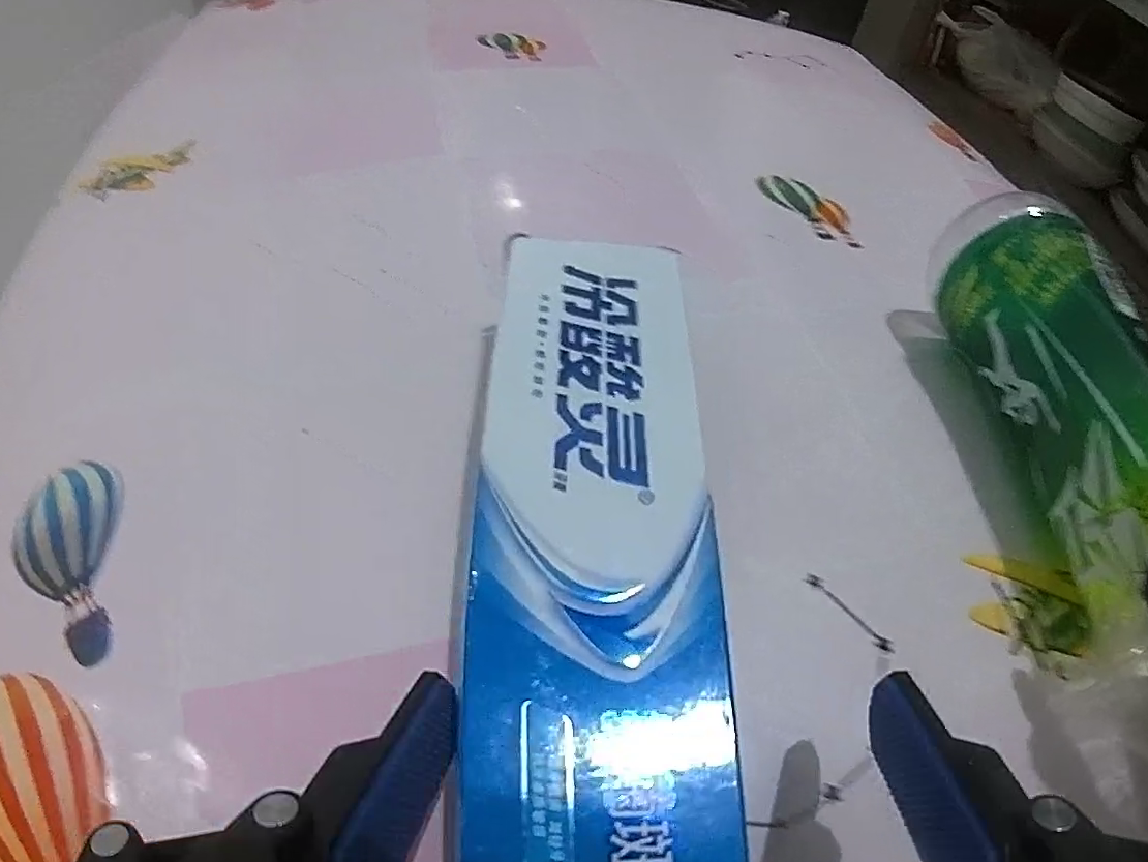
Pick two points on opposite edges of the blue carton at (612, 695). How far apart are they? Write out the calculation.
Actual size ≈ 4.8 cm
Edge pixels: (461, 706), (730, 688)
Size in the image = √((730 - 461)² + (706 - 688)²) = 270 px
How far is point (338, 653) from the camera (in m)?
0.127
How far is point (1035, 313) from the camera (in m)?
0.159
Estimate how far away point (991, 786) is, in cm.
7.8
